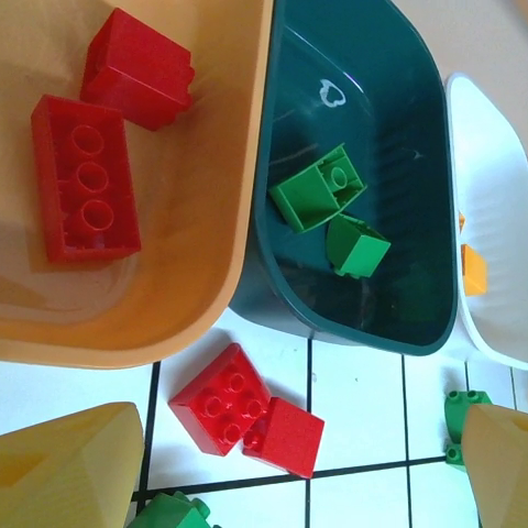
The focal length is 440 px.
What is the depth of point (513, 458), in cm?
7.4
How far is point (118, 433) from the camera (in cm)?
8.2
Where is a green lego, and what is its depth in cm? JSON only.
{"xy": [316, 193], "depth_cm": 24.9}
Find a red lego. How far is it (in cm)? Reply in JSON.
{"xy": [138, 74], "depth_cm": 19.1}
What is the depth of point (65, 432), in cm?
7.6
